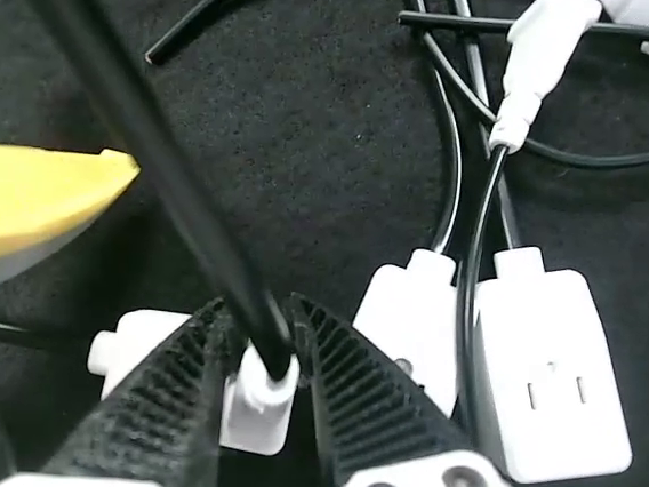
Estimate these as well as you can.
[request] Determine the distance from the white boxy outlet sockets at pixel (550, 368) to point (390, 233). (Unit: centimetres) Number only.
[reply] 5.5
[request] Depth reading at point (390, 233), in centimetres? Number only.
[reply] 15.5
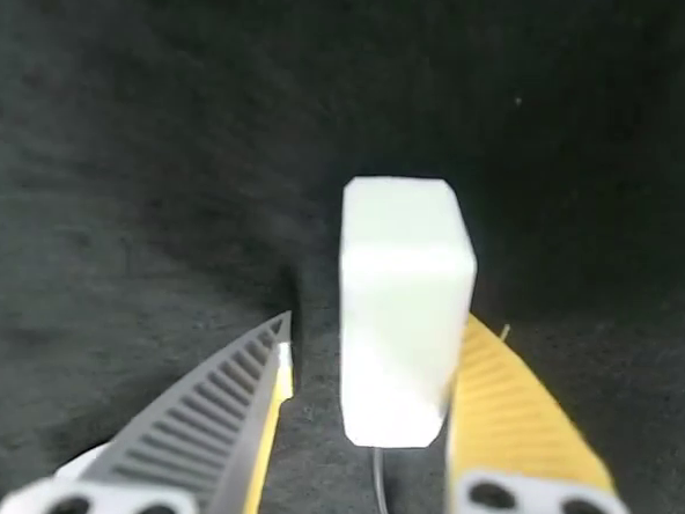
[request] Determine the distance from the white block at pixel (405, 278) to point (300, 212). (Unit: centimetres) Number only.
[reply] 3.5
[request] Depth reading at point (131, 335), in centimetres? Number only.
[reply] 12.4
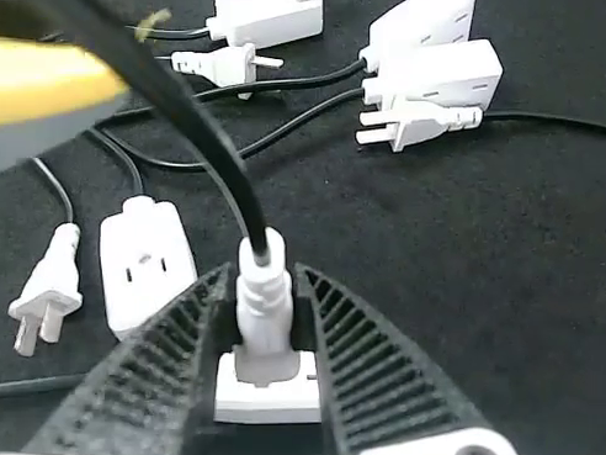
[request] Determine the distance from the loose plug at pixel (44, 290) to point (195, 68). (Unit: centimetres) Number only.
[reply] 12.2
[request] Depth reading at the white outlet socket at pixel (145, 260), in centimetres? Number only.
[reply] 19.9
